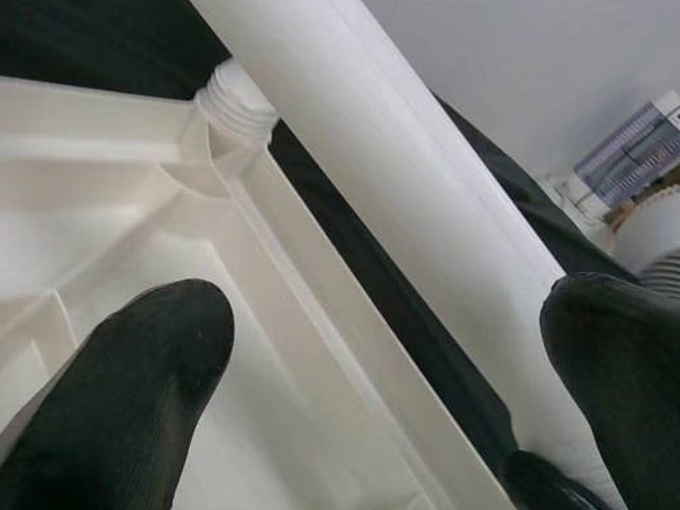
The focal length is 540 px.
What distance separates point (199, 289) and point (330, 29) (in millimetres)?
70

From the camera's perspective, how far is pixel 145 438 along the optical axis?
2.52 inches

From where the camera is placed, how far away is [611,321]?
0.079 metres

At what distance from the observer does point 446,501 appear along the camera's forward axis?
0.279 m

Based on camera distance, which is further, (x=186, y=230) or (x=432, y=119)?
(x=186, y=230)

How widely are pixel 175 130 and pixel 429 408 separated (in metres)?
0.218

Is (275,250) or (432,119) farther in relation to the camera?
(275,250)

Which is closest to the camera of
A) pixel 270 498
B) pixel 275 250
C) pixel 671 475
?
pixel 671 475

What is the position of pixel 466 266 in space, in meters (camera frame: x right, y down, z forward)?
(0.028, 0.002, 0.116)

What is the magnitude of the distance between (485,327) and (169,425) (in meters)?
0.071

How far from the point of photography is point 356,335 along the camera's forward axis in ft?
1.038

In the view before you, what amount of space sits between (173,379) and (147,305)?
1.5cm

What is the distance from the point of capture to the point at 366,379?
0.309m

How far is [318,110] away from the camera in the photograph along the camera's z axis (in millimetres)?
126

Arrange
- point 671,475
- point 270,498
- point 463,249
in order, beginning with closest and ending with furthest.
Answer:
1. point 671,475
2. point 463,249
3. point 270,498

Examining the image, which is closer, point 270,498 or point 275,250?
point 270,498

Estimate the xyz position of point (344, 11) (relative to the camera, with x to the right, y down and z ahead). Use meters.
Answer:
(0.001, -0.058, 0.126)

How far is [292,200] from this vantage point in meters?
0.333

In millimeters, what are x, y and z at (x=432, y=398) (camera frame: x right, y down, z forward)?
(51, 79, 293)

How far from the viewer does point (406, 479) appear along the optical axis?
0.256 meters

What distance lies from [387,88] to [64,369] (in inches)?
3.52

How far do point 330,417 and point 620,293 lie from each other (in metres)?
0.223

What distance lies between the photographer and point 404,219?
4.75 inches
